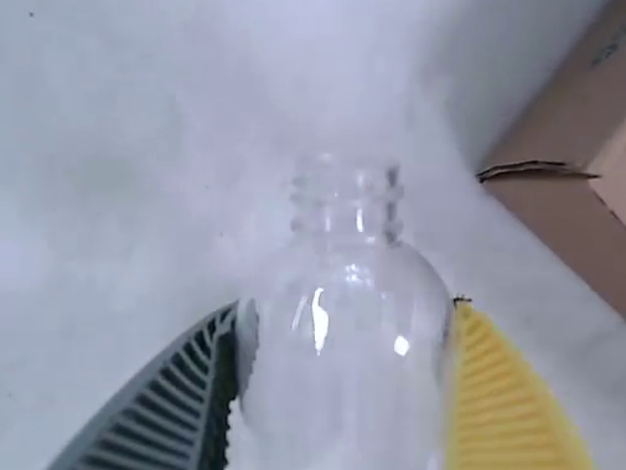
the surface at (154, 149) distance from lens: 16.6 cm.
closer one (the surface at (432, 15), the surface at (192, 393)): The surface at (192, 393).
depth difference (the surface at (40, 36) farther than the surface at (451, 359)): 5.0 cm.
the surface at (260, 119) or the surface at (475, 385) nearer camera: The surface at (475, 385).
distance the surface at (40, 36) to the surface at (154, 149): 4.4 cm.
